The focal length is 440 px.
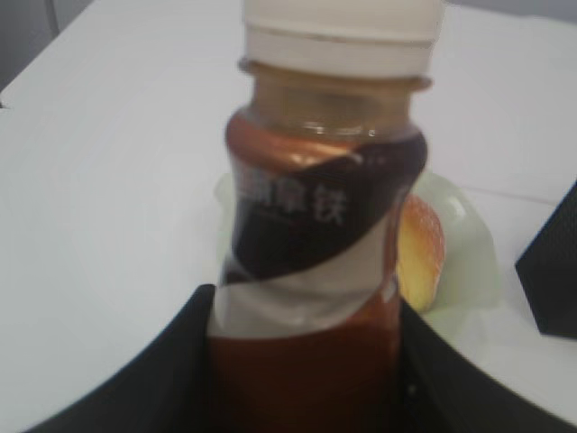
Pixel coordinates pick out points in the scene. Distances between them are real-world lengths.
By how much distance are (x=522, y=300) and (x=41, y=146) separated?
1.489 feet

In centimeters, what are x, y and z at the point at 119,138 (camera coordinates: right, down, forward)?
(-17.2, -6.5, 45.2)

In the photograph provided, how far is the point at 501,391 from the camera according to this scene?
73 millimetres

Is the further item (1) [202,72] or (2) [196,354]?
(1) [202,72]

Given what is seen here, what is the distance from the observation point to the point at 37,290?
0.315m

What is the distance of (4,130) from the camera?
1.430 ft

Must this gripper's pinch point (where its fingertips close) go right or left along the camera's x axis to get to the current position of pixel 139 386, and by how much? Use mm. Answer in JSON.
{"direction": "left", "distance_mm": 27}

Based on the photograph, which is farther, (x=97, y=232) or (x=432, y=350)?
(x=97, y=232)

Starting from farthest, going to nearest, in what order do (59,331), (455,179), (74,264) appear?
(455,179) → (74,264) → (59,331)

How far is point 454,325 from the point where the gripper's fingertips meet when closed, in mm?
266

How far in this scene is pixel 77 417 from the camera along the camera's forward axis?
0.213 ft

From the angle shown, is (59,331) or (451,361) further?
(59,331)

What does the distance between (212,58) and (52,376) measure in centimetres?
44.6

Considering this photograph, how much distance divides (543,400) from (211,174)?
1.067ft

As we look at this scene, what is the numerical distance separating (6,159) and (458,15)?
0.798m

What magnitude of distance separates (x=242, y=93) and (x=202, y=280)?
285 millimetres

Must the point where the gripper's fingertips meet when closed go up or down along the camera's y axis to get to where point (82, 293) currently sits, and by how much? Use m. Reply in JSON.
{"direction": "down", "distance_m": 0.033}

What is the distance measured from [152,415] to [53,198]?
36.5 centimetres

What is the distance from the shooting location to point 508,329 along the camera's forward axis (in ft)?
1.150

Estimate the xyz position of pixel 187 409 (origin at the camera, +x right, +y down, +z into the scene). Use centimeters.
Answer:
(-1.8, 3.6, 7.9)

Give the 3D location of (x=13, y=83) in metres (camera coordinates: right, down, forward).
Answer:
(-0.306, -0.131, 0.496)

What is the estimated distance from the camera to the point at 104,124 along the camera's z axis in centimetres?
46.5

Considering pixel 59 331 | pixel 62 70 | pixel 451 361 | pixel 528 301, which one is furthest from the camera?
pixel 62 70

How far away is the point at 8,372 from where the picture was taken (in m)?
0.272

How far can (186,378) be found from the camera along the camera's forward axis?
78 mm

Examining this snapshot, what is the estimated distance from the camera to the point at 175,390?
74mm

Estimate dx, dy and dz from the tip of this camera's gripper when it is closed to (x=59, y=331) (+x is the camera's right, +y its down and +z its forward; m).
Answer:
(-0.154, 0.054, 0.175)
